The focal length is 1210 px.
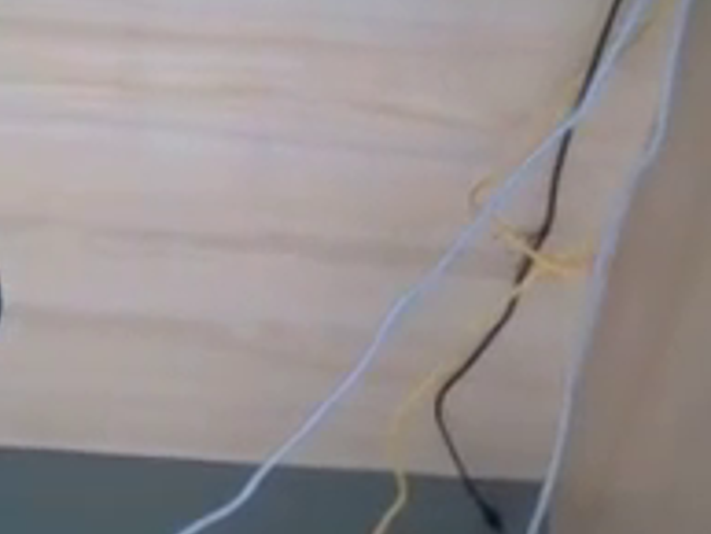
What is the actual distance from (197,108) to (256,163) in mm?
70

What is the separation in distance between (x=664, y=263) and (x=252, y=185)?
348 millimetres

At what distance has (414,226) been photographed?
1.064m

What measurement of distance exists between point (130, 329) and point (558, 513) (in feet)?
1.498

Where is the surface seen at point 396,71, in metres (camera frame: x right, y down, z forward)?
(0.033, -0.147, 0.957)

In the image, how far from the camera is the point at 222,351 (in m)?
1.189

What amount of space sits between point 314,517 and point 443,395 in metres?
0.186

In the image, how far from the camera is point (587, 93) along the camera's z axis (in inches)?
37.48

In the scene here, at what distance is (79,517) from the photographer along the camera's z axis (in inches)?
48.99

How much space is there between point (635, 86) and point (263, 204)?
1.060ft

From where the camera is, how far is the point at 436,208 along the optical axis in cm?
104.9

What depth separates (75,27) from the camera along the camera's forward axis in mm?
946

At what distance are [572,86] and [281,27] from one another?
0.227 meters

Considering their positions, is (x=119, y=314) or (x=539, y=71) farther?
(x=119, y=314)

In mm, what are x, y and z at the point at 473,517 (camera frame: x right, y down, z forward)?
(124, 260, 1261)

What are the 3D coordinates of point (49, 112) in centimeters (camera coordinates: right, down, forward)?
(-24.2, -12.2, 100.2)

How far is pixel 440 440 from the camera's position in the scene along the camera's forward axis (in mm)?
1261

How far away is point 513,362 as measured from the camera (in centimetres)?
117.0

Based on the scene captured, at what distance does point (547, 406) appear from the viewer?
3.972 ft
